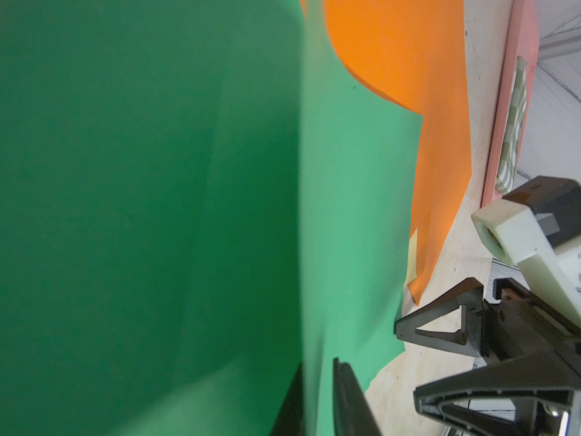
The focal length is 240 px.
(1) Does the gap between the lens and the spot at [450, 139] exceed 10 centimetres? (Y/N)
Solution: Y
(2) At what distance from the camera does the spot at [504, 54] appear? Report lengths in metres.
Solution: approx. 0.319 metres
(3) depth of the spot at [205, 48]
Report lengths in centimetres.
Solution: approx. 7.0 centimetres
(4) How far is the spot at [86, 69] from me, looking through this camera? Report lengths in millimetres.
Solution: approx. 60 millimetres
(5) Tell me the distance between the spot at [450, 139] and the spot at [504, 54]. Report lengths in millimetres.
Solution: approx. 239 millimetres
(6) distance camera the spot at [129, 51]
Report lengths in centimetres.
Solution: approx. 6.3 centimetres
